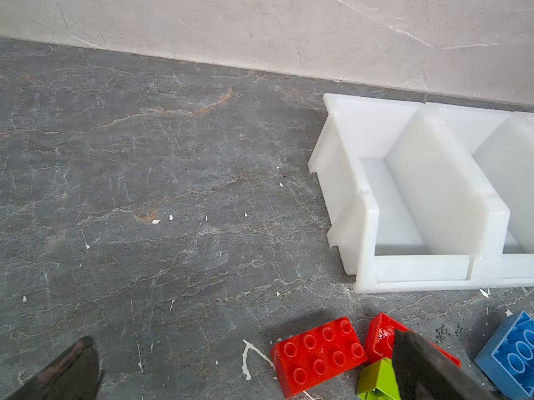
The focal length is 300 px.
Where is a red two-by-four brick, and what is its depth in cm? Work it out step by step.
Pixel: (317, 354)
Opposite edges: (277, 373), (357, 337)
Size in pixels = √((357 - 277)² + (373 - 337)²) = 88 px
True size ≈ 6.5 cm
Depth = focal length · true size / size in pixels = 300 · 6.5 / 88 = 22.2 cm
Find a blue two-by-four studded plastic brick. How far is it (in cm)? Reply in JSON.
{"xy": [516, 356], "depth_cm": 24.2}
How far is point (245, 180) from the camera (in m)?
0.331
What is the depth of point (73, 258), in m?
0.250
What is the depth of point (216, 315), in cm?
24.1
